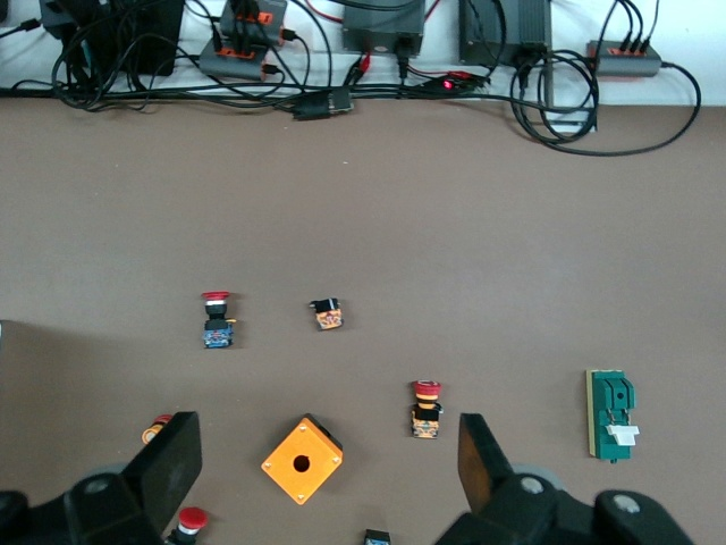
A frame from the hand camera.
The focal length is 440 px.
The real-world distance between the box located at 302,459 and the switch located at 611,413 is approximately 0.423 m.
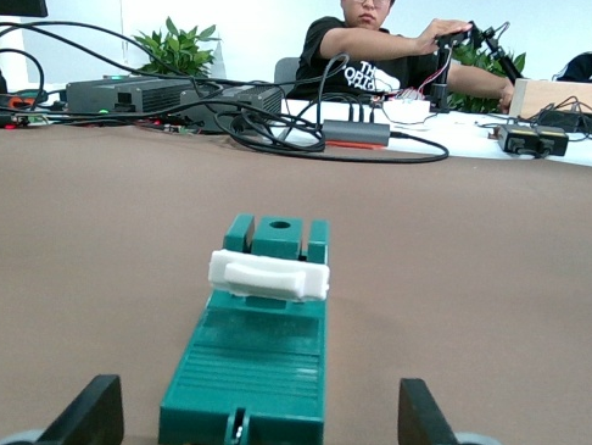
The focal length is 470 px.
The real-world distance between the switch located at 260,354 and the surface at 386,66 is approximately 1.822 m.
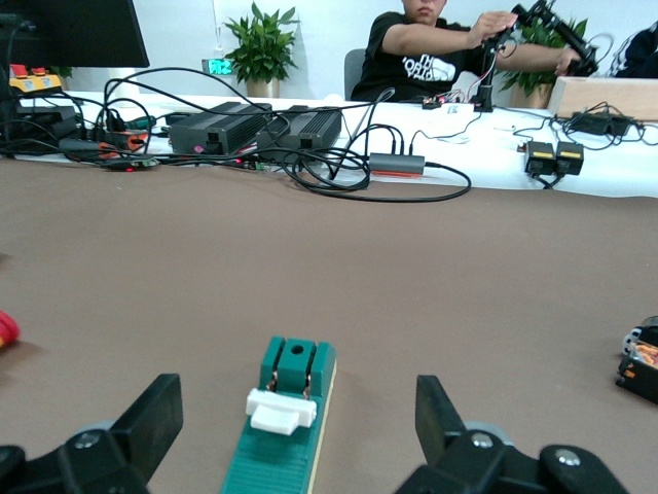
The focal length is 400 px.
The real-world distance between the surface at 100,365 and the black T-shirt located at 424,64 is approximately 1.663 m.
